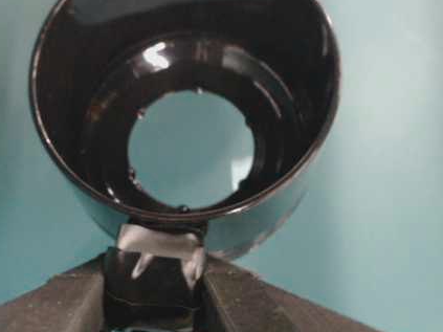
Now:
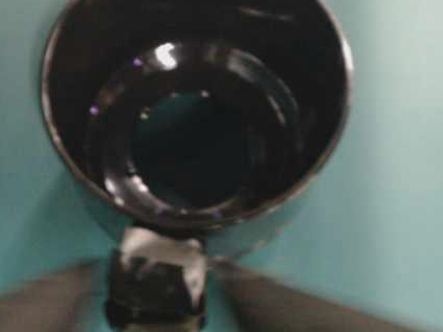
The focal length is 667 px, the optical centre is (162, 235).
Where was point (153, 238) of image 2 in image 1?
[150, 234]
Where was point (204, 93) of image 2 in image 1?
moved
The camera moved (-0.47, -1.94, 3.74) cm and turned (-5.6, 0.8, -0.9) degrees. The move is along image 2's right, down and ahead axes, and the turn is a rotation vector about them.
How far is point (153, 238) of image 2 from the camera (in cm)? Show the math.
Match in image 1: (150, 234)
Lens distortion: small
Without the rotation = (150, 234) rotated by (5.6, -0.8, 0.9) degrees = (141, 168)
Parallax in y = 168 − 238 = -70 px
Pixels from centre = 168 − 235 = -67 px
Depth = (focal length × move down − pixels from centre × move ahead) ÷ parallax = (667 × (-1.94) − (-67) × 3.74) ÷ (-70) = (-1293.98 − (-250.58)) ÷ (-70) = -1043.4 ÷ (-70) = 14.9 cm
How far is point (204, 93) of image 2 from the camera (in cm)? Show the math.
Match in image 1: it moved, so can't triangulate
Depth ≈ 19.9 cm
